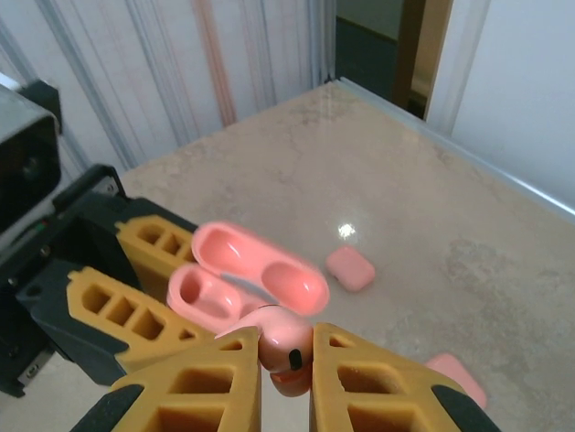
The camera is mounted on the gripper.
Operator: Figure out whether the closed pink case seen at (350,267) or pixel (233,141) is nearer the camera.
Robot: Should be the closed pink case seen at (350,267).
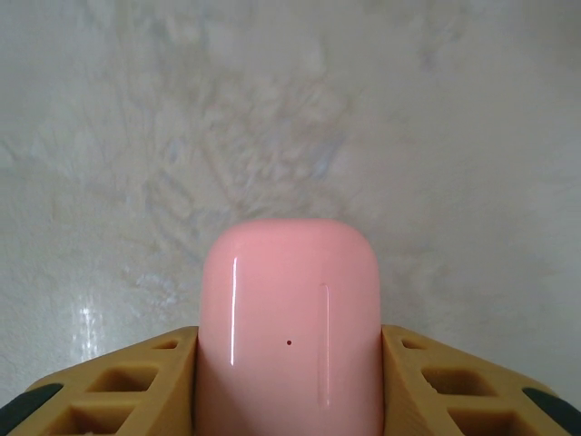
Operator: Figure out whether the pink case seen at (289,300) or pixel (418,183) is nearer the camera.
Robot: Should be the pink case seen at (289,300).
